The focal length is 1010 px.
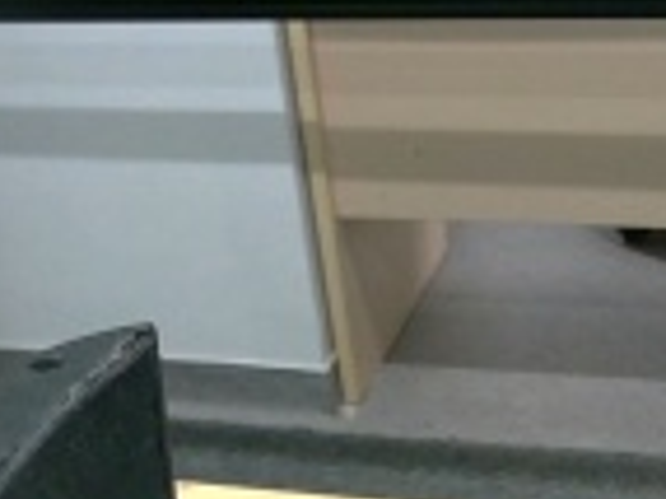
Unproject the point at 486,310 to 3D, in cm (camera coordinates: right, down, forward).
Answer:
(28.9, 11.3, 185.9)

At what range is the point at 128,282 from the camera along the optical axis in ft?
5.377

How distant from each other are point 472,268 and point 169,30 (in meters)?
0.839

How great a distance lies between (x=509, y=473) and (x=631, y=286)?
2.018 ft

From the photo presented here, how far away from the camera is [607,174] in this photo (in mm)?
1328

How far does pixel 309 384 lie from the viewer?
1606 millimetres

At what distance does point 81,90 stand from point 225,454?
0.563 meters

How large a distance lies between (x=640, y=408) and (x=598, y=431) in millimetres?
93

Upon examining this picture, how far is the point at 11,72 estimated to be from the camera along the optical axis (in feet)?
5.093

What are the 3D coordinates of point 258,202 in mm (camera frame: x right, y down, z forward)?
(-99, -65, 1504)

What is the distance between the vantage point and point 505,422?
5.020ft

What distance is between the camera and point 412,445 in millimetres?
1507

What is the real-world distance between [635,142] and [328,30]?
43.4 centimetres

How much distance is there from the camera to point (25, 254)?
1.681 metres

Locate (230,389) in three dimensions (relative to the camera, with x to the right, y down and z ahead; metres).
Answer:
(-0.155, 0.225, 1.654)

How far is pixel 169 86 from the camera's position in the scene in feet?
4.832

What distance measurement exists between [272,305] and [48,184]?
1.230 feet

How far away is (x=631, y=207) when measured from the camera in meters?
1.336
